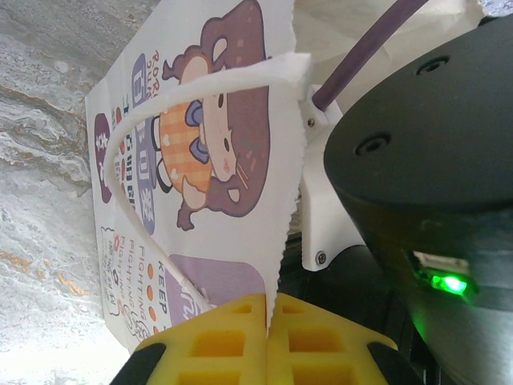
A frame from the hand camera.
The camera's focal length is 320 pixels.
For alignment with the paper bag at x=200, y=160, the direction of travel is left.
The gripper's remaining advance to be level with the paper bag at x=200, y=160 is 41 millimeters.
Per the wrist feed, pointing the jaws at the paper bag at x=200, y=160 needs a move up.
